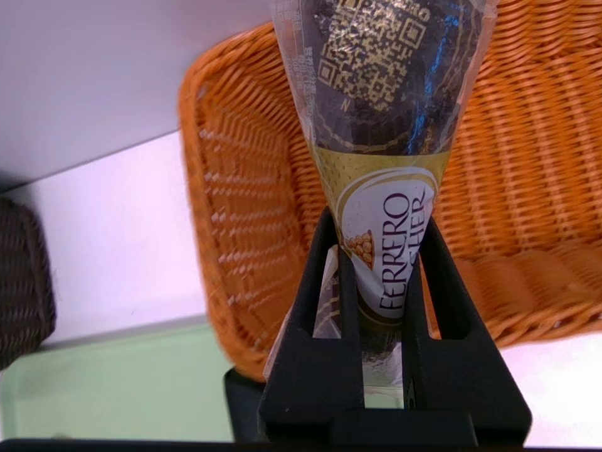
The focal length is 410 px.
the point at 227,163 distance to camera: 10.6 inches
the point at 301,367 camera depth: 2.8 inches
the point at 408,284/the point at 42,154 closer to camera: the point at 408,284
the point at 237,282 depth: 9.9 inches
